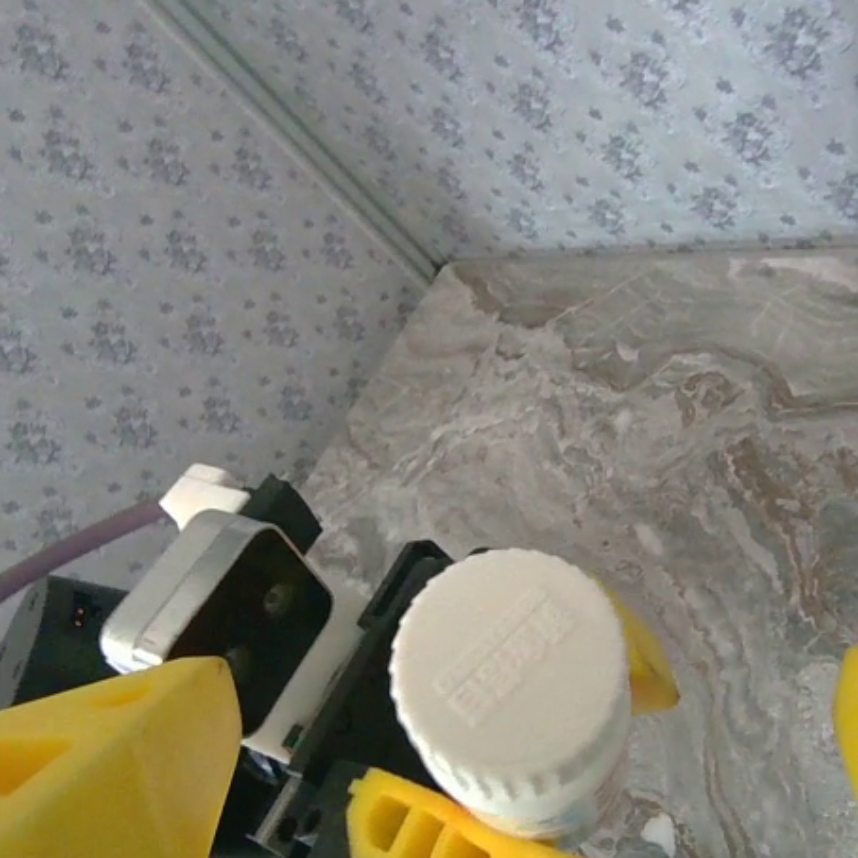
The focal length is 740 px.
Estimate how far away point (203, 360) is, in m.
0.776
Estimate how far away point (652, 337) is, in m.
0.620
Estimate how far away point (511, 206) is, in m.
0.762
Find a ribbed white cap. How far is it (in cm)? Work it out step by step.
Position in the image: (511, 681)
Endpoints: (459, 802), (568, 563)
Apparent size = sqrt((568 - 459)^2 + (802 - 563)^2) = 263 px
True size: about 4.5 cm
Depth = focal length * true size / apparent size = 740 * 4.5 / 263 = 12.7 cm
